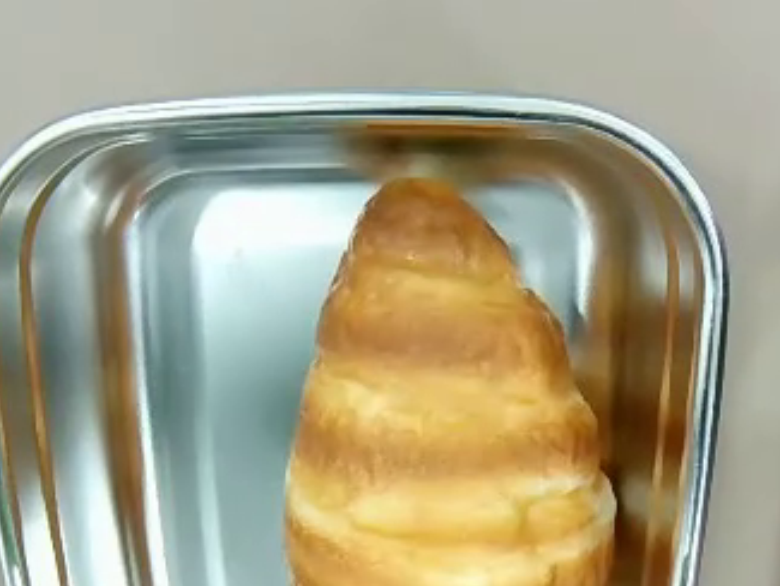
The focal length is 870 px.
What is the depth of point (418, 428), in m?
0.156
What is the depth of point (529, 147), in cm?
17.1
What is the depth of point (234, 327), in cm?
19.4
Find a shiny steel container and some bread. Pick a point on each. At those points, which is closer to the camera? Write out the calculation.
Shiny steel container: pixel (157, 246), depth ≈ 18.8 cm
Bread: pixel (450, 498), depth ≈ 15.5 cm
Comparison: 15.5 < 18.8
Answer: bread
